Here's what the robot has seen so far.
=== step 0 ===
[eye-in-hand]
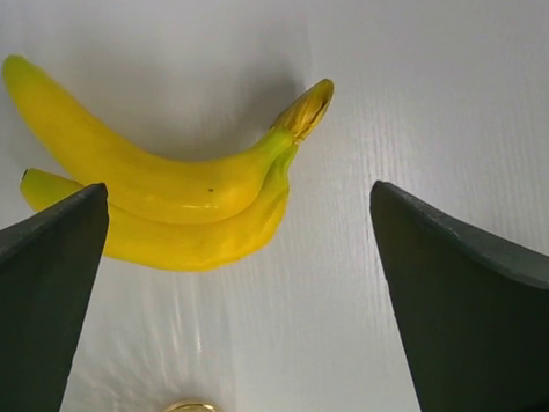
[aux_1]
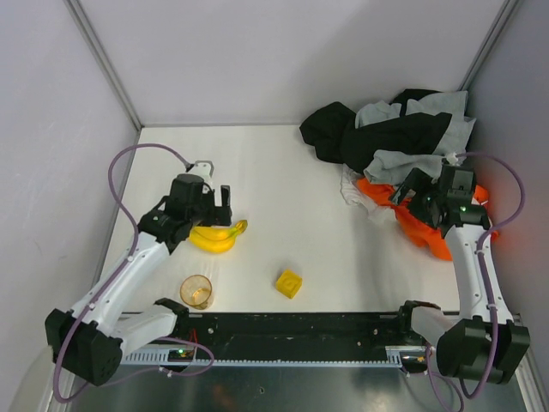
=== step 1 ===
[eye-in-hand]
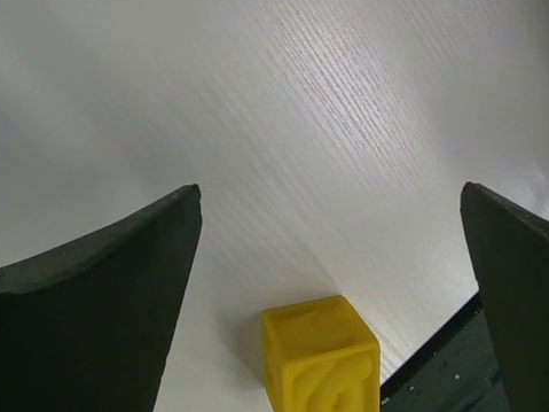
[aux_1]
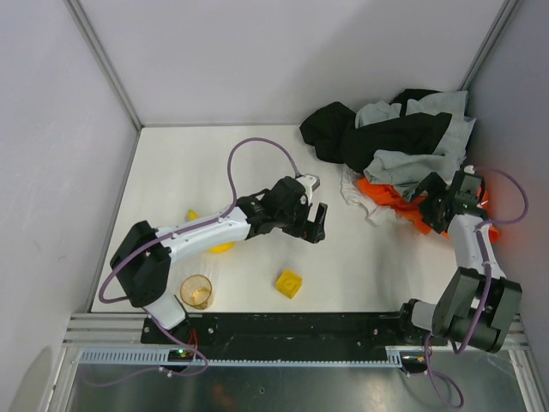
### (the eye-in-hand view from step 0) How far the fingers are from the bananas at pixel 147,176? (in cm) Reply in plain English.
From the fingertips, the distance to the bananas at pixel 147,176 comes to 9.8 centimeters.

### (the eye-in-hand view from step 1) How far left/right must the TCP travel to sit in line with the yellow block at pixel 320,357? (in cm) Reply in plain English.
The side-to-side move that centers the gripper on the yellow block at pixel 320,357 is 0.6 centimeters to the left.

